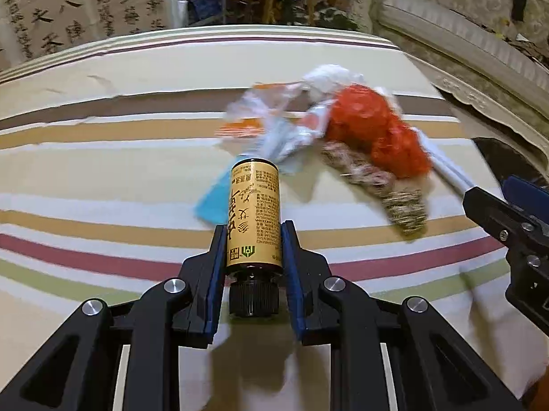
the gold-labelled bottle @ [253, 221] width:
2.1 centimetres
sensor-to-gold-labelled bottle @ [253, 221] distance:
10.9 centimetres
